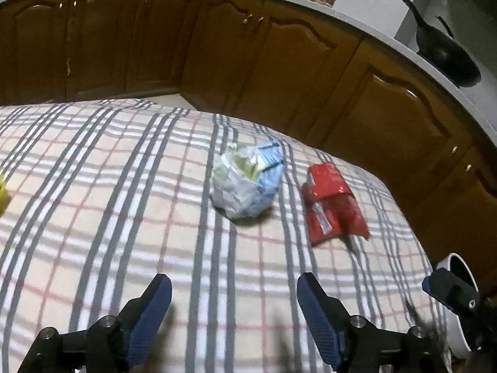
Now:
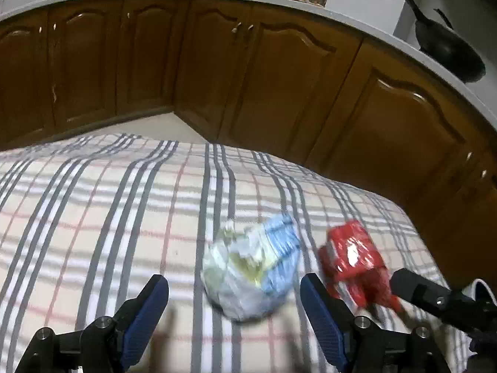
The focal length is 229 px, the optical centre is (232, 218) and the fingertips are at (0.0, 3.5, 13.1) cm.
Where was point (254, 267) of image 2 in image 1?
[250, 167]
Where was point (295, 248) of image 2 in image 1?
[280, 163]
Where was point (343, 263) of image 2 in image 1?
[318, 189]
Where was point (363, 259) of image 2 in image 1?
[336, 187]
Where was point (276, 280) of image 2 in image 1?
[265, 181]
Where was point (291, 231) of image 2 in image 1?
[277, 150]
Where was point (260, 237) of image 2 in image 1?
[255, 149]
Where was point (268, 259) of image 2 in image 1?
[260, 164]
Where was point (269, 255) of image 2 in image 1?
[261, 161]
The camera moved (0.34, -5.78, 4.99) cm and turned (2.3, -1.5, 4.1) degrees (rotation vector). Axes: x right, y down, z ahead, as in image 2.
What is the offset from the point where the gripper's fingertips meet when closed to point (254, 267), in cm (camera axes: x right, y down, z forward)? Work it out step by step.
Same point in image 1: (250, 167)
Lens distortion: small
Corrected for the turn = (250, 167) rotated by (-2.3, 1.5, -4.1) degrees = (253, 175)
Disparity in y = 175 - 267 = -92 px
Pixels from centre = 175 - 218 = -43 px
Depth = (focal length * move down - pixels from centre * move ahead) / disparity = (229 * (-5.78) - (-43) * 4.99) / (-92) = (-1323.62 - (-214.57)) / (-92) = -1109.05 / (-92) = 12.1 cm
Right of the camera = (x - centre x) * depth / focal length = (254 - 232) * 12.1 / 229 = 1.2 cm
Down from the camera = (y - centre y) * depth / focal length = (267 - 218) * 12.1 / 229 = 2.6 cm
From the fingertips = (right, down, depth) - fingertips = (1.2, 2.6, 12.1) - (0.0, 3.5, 13.1) = (1.2, -0.9, -1.0) cm
If I closed now, would that point be between the fingertips? maybe
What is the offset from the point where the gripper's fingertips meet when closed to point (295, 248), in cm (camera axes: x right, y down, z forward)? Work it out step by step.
Same point in image 1: (280, 163)
Lens distortion: small
Corrected for the turn = (280, 163) rotated by (-2.3, 1.5, -4.1) degrees = (282, 169)
Disparity in y = 169 - 248 = -79 px
Pixels from centre = 169 - 218 = -49 px
Depth = (focal length * move down - pixels from centre * move ahead) / disparity = (229 * (-5.78) - (-49) * 4.99) / (-79) = (-1323.62 - (-244.51)) / (-79) = -1079.11 / (-79) = 13.7 cm
Right of the camera: about 3.9 cm
Down from the camera: about 1.9 cm
From the fingertips = (right, down, depth) - fingertips = (3.9, 1.9, 13.7) - (0.0, 3.5, 13.1) = (3.9, -1.6, 0.6) cm
If I closed now, would that point be between the fingertips? maybe
